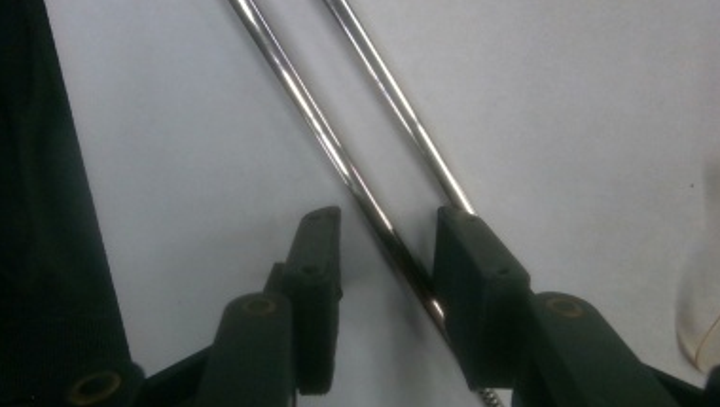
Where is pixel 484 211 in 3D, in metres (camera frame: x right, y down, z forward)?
(0.033, 0.002, 0.110)

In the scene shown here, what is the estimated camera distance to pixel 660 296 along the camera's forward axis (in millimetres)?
113

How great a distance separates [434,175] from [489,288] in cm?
4.5

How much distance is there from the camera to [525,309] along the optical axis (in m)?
0.069

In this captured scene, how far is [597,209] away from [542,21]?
5.1cm

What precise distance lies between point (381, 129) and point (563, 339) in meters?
0.065

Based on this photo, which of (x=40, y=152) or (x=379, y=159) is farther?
(x=40, y=152)

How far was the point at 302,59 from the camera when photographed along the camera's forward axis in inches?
4.12

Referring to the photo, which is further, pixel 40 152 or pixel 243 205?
pixel 40 152

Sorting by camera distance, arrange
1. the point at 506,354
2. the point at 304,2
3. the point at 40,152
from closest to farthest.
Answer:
the point at 506,354 < the point at 304,2 < the point at 40,152

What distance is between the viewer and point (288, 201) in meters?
0.108

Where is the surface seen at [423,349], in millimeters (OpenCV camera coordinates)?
(18, 40, 113)

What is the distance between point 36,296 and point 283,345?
0.729 ft

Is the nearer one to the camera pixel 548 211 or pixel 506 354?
pixel 506 354

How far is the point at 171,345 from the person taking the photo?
0.111 metres

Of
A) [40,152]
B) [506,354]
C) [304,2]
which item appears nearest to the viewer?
[506,354]

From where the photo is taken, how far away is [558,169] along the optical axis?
0.109m

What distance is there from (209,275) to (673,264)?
0.412 feet

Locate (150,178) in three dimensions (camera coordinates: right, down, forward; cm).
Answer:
(-5.5, -0.6, 10.7)

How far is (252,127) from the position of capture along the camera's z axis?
0.348 feet

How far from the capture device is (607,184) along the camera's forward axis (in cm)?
10.9

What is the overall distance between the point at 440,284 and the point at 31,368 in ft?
0.903

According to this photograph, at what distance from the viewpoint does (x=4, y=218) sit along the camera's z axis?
0.176 metres
